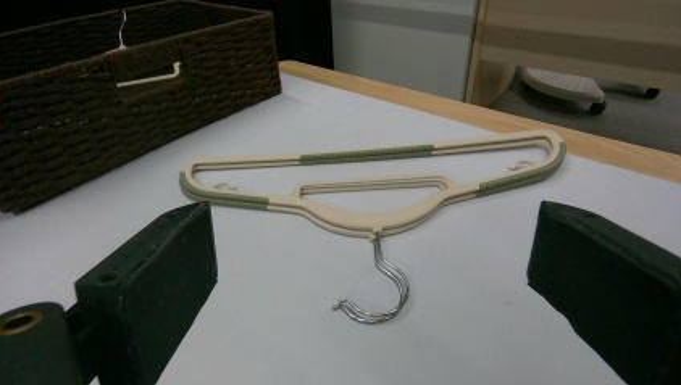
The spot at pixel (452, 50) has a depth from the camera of 1437 mm.
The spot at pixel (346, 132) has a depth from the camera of 446 mm.
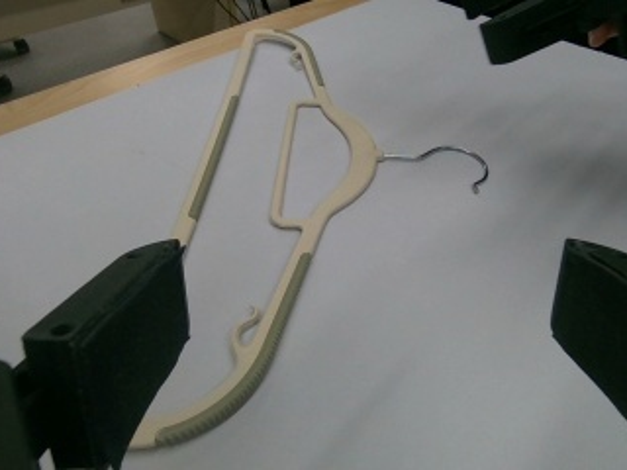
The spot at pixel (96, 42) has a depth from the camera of 1873 mm.
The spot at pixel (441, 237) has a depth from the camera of 263 mm.
